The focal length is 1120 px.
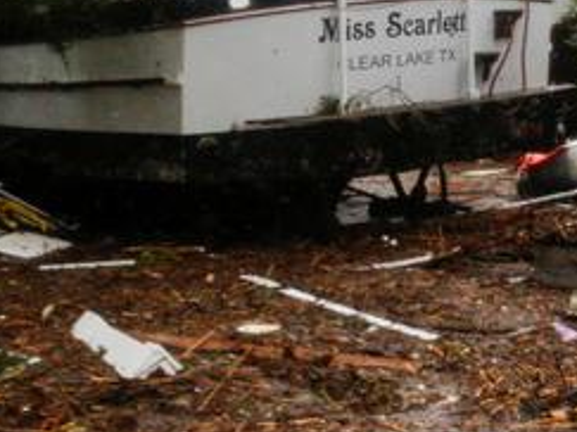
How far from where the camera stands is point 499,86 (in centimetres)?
907

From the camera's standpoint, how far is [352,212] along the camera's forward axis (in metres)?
10.9

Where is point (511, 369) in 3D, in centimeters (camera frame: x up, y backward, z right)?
(-68, -513, 99)

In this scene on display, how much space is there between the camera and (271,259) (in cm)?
816

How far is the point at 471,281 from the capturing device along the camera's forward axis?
7.28 m

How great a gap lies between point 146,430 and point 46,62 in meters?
6.05

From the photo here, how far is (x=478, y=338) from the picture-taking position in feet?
18.9

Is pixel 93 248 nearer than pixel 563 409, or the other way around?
pixel 563 409

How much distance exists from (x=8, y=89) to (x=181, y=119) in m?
3.05

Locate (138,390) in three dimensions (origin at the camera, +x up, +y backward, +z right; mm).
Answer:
(-727, -4719, -631)

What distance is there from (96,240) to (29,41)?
6.13 feet

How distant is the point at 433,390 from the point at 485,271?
289cm

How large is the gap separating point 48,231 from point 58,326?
348 centimetres

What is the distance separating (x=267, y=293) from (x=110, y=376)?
208 cm

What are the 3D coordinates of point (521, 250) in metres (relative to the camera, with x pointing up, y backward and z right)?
(-0.23, -7.95, 1.62)

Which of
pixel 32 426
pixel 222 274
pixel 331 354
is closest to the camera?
pixel 32 426

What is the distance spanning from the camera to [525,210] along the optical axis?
30.0ft

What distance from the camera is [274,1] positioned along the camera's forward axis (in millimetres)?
7861

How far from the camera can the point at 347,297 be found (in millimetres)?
6751

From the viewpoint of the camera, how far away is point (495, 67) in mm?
8936

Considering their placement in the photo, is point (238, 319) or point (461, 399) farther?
point (238, 319)

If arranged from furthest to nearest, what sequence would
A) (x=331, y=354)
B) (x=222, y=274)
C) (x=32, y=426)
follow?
1. (x=222, y=274)
2. (x=331, y=354)
3. (x=32, y=426)
